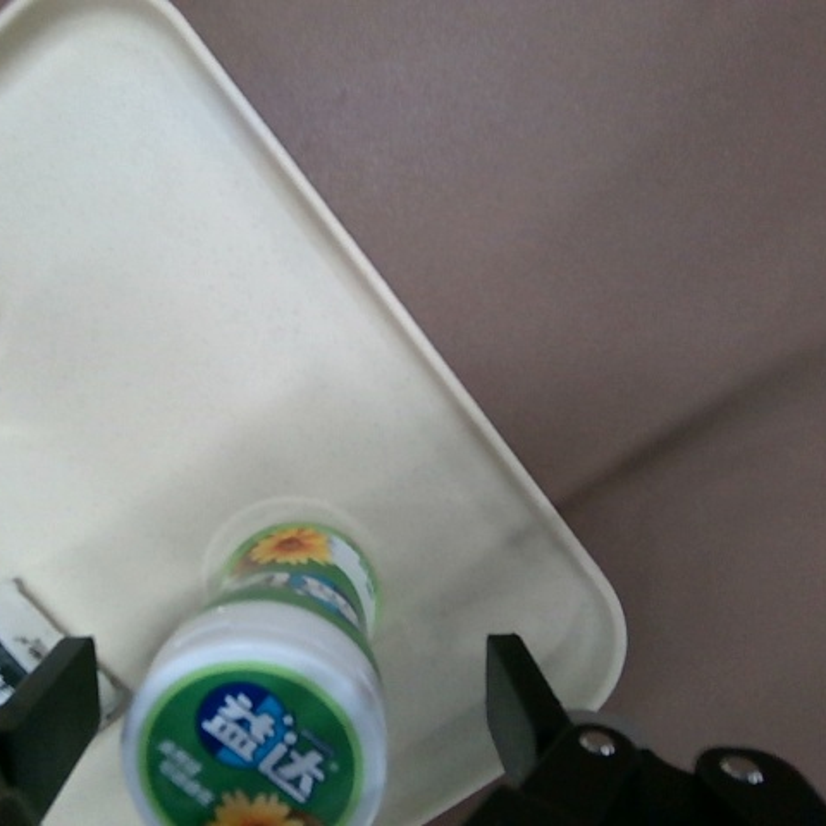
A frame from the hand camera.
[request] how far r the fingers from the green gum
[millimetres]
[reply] 27 mm.
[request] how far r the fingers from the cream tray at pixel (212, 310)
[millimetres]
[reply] 100 mm.
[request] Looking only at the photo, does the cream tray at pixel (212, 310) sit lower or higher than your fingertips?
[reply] Higher.
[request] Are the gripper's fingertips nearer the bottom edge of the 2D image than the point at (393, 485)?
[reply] Yes.
